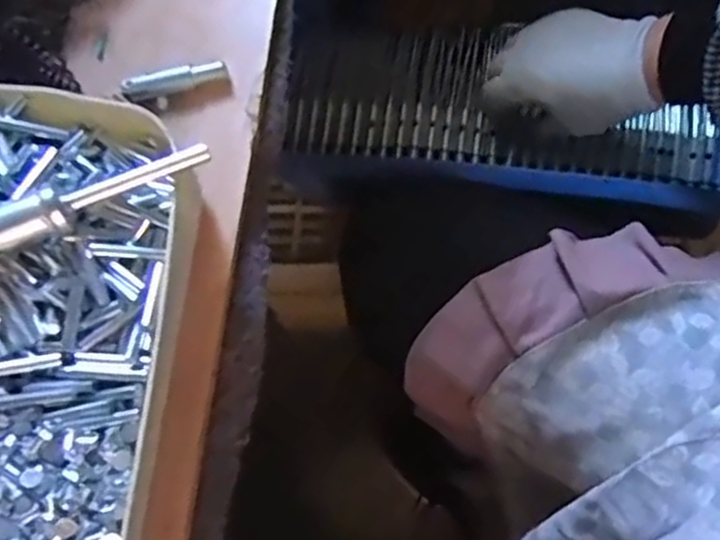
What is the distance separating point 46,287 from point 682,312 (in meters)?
0.336

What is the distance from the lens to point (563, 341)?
0.420 m

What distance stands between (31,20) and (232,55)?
105 millimetres

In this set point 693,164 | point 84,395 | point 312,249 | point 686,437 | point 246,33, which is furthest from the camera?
point 312,249

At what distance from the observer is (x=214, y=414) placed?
312 millimetres

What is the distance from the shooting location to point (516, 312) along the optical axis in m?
0.428

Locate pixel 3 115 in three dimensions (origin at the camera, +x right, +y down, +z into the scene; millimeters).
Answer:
(-148, -64, 301)

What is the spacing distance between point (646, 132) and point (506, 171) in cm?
12.2

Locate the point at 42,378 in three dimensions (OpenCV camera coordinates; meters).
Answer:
(-0.119, 0.041, 0.272)

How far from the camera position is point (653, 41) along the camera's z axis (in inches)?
17.21

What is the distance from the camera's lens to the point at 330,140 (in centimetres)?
57.4

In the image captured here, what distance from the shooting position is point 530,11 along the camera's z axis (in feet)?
2.100

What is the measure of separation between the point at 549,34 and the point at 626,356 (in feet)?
0.726

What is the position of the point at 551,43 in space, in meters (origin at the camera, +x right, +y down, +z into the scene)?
(0.128, -0.152, 0.468)

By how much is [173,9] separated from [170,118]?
6.4cm

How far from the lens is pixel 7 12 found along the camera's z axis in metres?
0.357

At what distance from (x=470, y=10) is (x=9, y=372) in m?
0.539

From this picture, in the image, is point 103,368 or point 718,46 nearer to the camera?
point 103,368

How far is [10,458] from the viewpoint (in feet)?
0.852

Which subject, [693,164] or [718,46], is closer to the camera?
[718,46]

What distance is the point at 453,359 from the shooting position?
447mm

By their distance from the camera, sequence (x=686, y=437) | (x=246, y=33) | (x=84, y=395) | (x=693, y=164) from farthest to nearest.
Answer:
(x=693, y=164) → (x=686, y=437) → (x=246, y=33) → (x=84, y=395)

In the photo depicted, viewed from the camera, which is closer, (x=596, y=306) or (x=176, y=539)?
(x=176, y=539)
